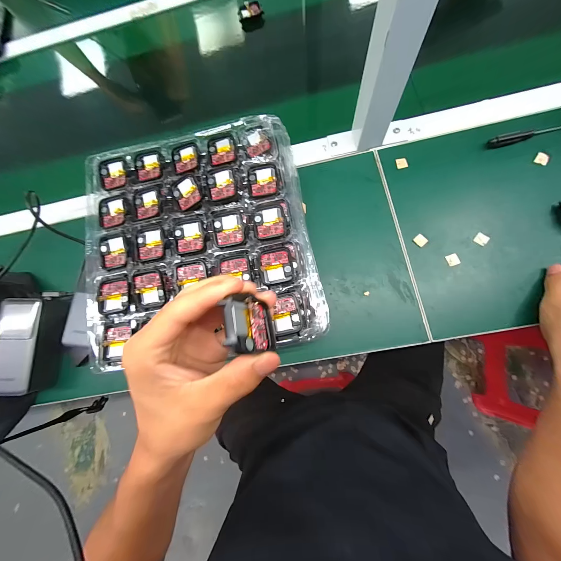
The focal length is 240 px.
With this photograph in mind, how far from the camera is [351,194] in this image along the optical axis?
36.5 centimetres

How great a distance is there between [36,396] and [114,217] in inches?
12.31

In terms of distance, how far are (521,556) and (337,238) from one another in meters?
0.439

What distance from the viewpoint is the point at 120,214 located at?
0.301 meters

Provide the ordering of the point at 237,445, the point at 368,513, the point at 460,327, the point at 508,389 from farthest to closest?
the point at 508,389, the point at 237,445, the point at 460,327, the point at 368,513

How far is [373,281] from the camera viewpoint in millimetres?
334

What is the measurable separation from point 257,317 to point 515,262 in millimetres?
372

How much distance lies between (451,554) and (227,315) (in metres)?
0.292

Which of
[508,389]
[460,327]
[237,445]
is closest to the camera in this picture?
[460,327]

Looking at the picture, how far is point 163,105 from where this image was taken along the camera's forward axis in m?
0.980

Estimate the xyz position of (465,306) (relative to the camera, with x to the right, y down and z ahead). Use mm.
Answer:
(248, 34, 316)

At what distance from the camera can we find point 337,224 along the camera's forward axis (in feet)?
1.180

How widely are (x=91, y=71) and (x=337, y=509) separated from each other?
4.547ft

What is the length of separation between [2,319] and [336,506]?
1.645 feet

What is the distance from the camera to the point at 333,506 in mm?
266

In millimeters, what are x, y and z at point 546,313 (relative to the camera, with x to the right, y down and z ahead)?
(315, 39, 279)

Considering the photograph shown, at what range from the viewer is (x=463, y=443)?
91.3 centimetres

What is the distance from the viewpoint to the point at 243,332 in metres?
0.140

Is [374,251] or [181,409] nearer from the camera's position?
[181,409]

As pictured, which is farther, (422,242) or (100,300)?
(422,242)

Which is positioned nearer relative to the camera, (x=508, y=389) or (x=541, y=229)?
(x=541, y=229)

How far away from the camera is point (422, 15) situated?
0.217m

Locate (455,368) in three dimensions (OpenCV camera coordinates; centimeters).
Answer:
(72.3, 36.3, 97.6)
